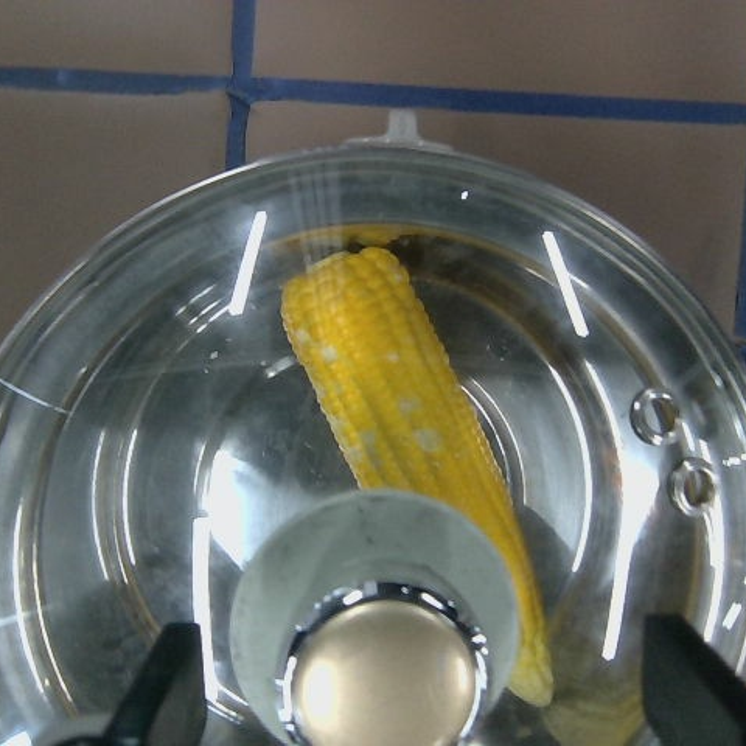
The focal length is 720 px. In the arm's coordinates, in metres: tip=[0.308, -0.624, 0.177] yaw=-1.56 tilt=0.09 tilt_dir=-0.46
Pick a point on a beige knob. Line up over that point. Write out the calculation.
Beige knob: pixel (384, 675)
Going straight down, the gripper lands at: (420, 638)
Error right in the picture ≈ -0.009 m
Error up in the picture ≈ 0.000 m
Picture right, in the arm's axes = (cos(yaw), sin(yaw)) = (cos(-1.56), sin(-1.56)) = (0.011, -1.000)
Picture up, in the arm's axes = (-sin(yaw), cos(yaw)) = (1.000, 0.011)
Move = error right · picture right + error up · picture up = -0.009 · (0.011, -1.000) + 0.000 · (1.000, 0.011) = (0.000, 0.009) m
New position = tip + move = (0.308, -0.624) + (0.000, 0.009) = (0.308, -0.615) m
Distance to move = √(0.000² + 0.009²) = 0.009 m
Lined up to begin with (within 0.02 m)? 0.009 < 0.02, so yes
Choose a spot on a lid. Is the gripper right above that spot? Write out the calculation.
Lid: pixel (146, 431)
Going straight down, the gripper lands at: (420, 638)
Error right in the picture ≈ -0.090 m
Error up in the picture ≈ 0.037 m
Picture right, in the arm's axes = (cos(yaw), sin(yaw)) = (cos(-1.56), sin(-1.56)) = (0.011, -1.000)
Picture up, in the arm's axes = (-sin(yaw), cos(yaw)) = (1.000, 0.011)
Move = error right · picture right + error up · picture up = -0.090 · (0.011, -1.000) + 0.037 · (1.000, 0.011) = (0.036, 0.090) m
New position = tip + move = (0.308, -0.624) + (0.036, 0.090) = (0.344, -0.534) m
Distance to move = √(0.036² + 0.090²) = 0.097 m
Lined up (within 0.02 m)? 0.097 ≥ 0.02, so no
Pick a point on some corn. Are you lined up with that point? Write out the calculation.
Corn: pixel (370, 353)
Going straight down, the gripper lands at: (420, 638)
Error right in the picture ≈ -0.007 m
Error up in the picture ≈ 0.064 m
Picture right, in the arm's axes = (cos(yaw), sin(yaw)) = (cos(-1.56), sin(-1.56)) = (0.011, -1.000)
Picture up, in the arm's axes = (-sin(yaw), cos(yaw)) = (1.000, 0.011)
Move = error right · picture right + error up · picture up = -0.007 · (0.011, -1.000) + 0.064 · (1.000, 0.011) = (0.064, 0.008) m
New position = tip + move = (0.308, -0.624) + (0.064, 0.008) = (0.372, -0.616) m
Distance to move = √(0.064² + 0.008²) = 0.064 m
Lined up (within 0.02 m)? 0.064 ≥ 0.02, so no
